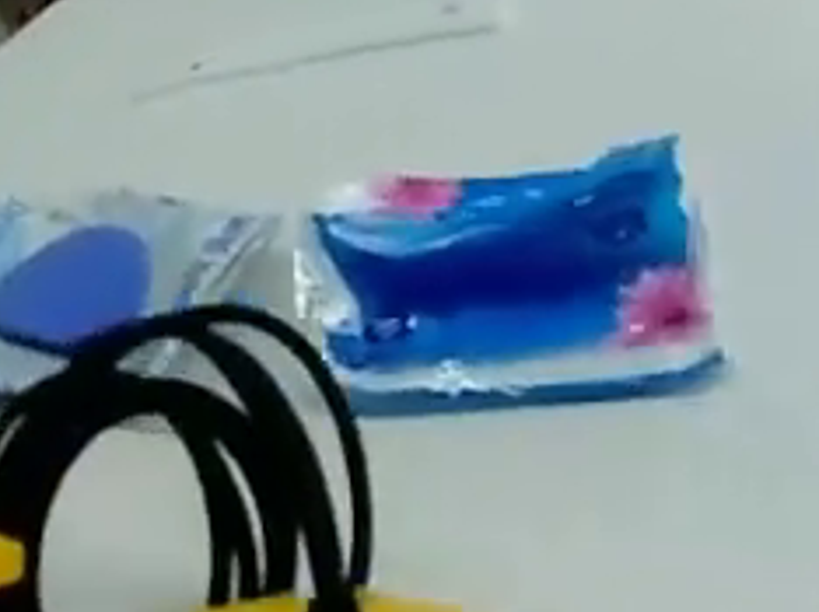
Q1. 20 cm wide hole, the blue tissue pack at pixel 491,288 pass or not
Yes or no?
A1. yes

